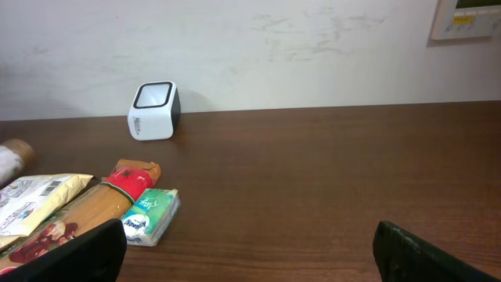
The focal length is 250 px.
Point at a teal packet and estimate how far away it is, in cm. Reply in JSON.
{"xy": [149, 216], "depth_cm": 30.4}
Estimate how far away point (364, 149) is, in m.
0.446
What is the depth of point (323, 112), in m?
0.594
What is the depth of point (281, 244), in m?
0.291
